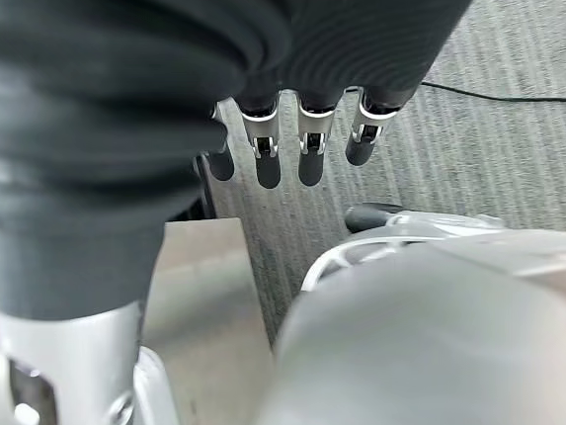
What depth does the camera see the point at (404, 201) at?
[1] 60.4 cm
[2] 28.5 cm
[1]
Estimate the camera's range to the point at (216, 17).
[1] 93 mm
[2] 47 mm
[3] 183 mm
[2]
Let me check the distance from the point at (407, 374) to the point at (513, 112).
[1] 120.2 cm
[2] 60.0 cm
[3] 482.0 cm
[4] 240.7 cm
[2]
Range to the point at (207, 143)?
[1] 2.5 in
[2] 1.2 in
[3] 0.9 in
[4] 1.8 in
[1]
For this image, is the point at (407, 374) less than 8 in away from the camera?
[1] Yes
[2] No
[1]
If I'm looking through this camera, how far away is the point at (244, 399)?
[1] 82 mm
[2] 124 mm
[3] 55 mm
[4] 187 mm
[4]
